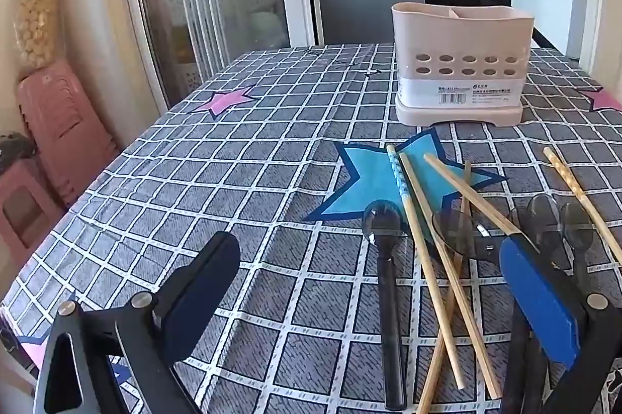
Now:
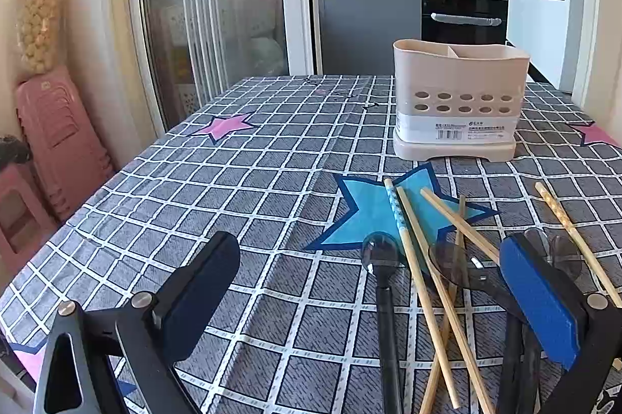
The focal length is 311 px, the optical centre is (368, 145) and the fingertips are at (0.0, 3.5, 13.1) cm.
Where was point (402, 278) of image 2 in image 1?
[405, 248]
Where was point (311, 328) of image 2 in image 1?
[310, 303]
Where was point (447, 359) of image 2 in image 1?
[452, 335]
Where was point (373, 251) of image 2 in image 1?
[375, 220]
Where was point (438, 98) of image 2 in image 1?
[440, 61]
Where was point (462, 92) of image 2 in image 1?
[465, 54]
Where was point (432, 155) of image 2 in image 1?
[435, 120]
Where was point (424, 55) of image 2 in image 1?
[424, 16]
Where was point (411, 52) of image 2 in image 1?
[410, 13]
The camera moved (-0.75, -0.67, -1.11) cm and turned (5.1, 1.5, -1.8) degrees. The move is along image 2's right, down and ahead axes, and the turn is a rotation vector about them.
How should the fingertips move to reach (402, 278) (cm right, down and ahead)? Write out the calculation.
Same point in image 1: (405, 248)
Lens distortion: small
With the camera's turn undone = (405, 248) rotated by (-5.1, -1.5, 1.8) degrees = (394, 280)
Disparity in x = 394 − 402 = -8 px, too small to triangulate
Depth by eye ≈ 21.9 cm
Right of the camera ≈ 2.6 cm
Down from the camera ≈ 10.1 cm
Offset = (right, down, depth) − fingertips = (2.6, 10.1, 21.9) − (0.0, 3.5, 13.1) = (2.6, 6.6, 8.8) cm
Between the fingers? no
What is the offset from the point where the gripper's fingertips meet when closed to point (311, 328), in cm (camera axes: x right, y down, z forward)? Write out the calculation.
Same point in image 1: (310, 303)
Lens distortion: large, but it has little effect on this depth
With the camera's turn undone = (310, 303) rotated by (-5.1, -1.5, 1.8) degrees = (293, 338)
Disparity in x = 293 − 311 = -18 px
Pixels from centre = 293 − 368 = -75 px
Depth = (focal length × move right − pixels from centre × move ahead) ÷ disparity = (311 × (-0.75) − (-75) × (-1.11)) ÷ (-18) = (-233.25 − 83.25) ÷ (-18) = -316.5 ÷ (-18) = 17.6 cm
Right of the camera ≈ -3.7 cm
Down from the camera ≈ 12.0 cm
Offset = (right, down, depth) − fingertips = (-3.7, 12.0, 17.6) − (0.0, 3.5, 13.1) = (-3.7, 8.5, 4.5) cm
Between the fingers? no
